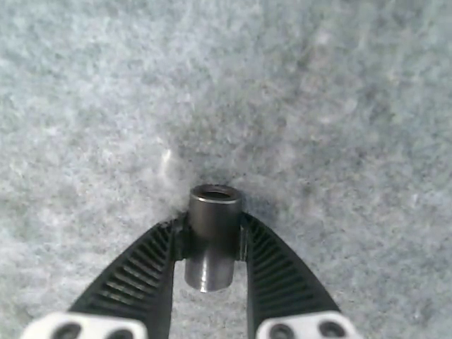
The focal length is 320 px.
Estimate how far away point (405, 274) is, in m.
0.13
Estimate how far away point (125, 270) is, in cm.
9.2
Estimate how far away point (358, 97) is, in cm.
10.5
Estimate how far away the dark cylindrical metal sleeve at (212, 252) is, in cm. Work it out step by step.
Actual span ≈ 3.7 cm
Edge pixels: (210, 291), (216, 185)
Apparent span = √((216 − 210)² + (291 − 185)²) = 106 px
Depth = focal length × actual span ÷ apparent span = 320 × 3.7 ÷ 106 = 11.2 cm
